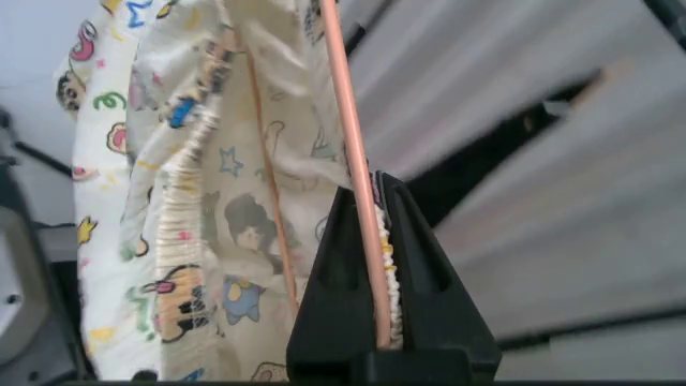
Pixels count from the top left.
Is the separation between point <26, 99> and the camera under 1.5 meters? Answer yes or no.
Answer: yes
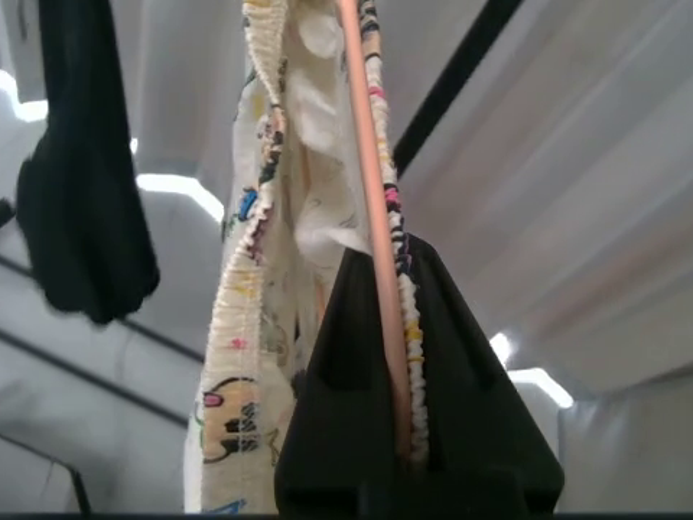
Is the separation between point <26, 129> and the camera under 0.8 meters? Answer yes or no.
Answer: no
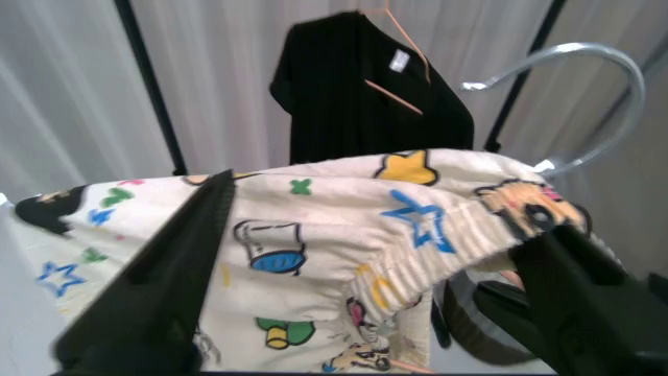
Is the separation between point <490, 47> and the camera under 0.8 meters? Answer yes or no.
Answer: no
